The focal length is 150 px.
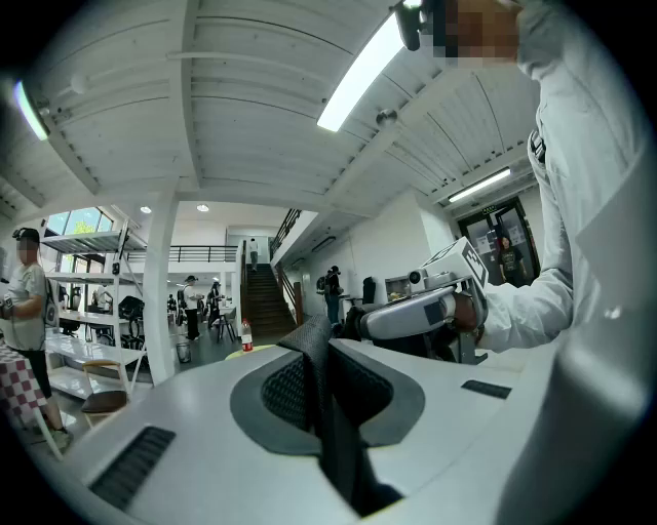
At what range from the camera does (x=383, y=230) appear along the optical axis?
9.807 feet

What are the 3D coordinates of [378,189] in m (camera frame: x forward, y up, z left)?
(2.523, 1.316, -0.912)

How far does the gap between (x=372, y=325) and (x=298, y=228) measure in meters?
3.759

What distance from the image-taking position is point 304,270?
5969mm

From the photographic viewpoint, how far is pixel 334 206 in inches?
103.88

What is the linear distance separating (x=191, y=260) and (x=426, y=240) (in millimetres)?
8266

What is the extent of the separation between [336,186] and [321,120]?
4.390 ft

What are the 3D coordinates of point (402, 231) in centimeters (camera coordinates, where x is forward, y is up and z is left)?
(260.4, 57.7, -137.4)

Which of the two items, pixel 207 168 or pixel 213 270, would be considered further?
pixel 213 270

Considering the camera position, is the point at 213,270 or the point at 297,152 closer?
the point at 297,152

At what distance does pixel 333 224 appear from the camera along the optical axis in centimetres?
369.3

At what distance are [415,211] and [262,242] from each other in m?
6.858

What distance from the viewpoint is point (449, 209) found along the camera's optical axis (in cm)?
328.6

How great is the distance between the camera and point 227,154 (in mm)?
1411

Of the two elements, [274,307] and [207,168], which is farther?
[274,307]

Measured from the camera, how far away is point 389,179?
2278mm

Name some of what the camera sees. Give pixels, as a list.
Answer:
- black strap (325, 410)

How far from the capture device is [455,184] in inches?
88.16
